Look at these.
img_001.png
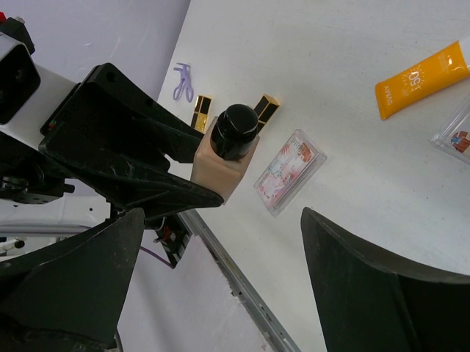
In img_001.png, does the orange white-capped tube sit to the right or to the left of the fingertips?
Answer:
Right.
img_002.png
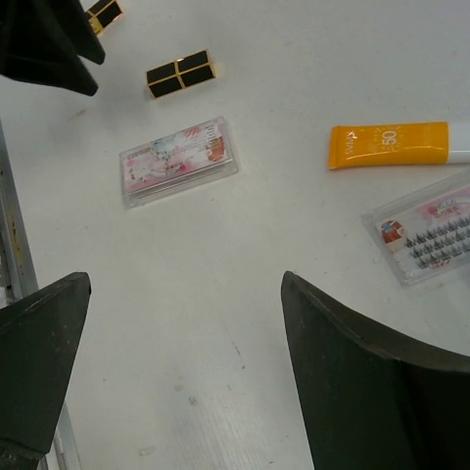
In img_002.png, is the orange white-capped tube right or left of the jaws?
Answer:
Right.
